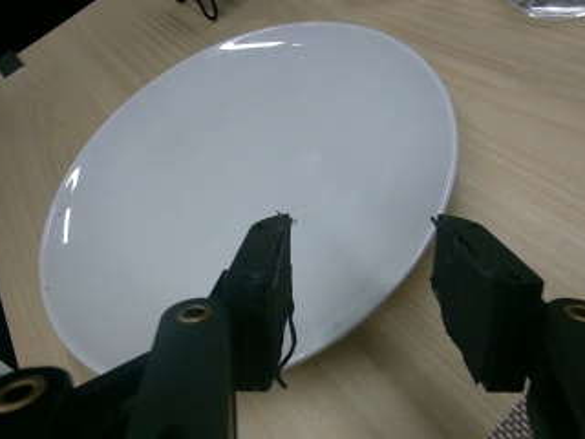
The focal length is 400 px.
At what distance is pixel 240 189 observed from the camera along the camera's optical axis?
7.98 inches

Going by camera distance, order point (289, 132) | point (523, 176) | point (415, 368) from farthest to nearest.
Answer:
1. point (289, 132)
2. point (523, 176)
3. point (415, 368)

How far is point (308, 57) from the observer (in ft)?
0.741

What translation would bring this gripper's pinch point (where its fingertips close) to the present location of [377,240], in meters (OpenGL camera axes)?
(0.014, 0.000, -0.042)

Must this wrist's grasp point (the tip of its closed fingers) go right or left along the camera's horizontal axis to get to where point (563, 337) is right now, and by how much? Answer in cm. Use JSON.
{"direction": "right", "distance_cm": 2.3}

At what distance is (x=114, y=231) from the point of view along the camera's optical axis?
21.0cm

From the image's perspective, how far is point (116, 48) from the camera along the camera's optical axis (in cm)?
35.0

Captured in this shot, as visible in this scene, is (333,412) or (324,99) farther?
(324,99)

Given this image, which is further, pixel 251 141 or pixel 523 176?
pixel 251 141

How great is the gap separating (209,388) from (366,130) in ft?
0.520

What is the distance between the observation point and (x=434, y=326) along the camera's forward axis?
13.9 centimetres

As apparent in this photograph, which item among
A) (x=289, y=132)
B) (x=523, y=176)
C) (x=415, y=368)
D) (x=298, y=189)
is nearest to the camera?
(x=415, y=368)

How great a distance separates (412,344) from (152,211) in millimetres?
146

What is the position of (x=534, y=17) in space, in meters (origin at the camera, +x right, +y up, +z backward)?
(0.130, 0.109, -0.201)

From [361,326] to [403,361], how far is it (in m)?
0.020

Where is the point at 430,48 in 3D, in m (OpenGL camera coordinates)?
(0.078, 0.096, -0.216)

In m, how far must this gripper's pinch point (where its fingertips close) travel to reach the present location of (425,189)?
0.054

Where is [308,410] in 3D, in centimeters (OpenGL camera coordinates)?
(0.6, -6.8, -14.0)

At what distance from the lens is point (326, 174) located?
187 mm

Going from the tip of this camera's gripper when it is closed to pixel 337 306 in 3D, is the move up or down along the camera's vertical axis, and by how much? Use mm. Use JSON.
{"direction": "down", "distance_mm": 23}

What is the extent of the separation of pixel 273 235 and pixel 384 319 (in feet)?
0.252

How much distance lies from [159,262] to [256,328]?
132 mm

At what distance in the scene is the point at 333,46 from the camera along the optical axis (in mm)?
217

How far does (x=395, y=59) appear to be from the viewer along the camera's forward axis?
7.45 inches

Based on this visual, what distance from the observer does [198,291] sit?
6.94 inches

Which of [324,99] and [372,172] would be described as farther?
[324,99]

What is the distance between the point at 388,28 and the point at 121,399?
0.798ft
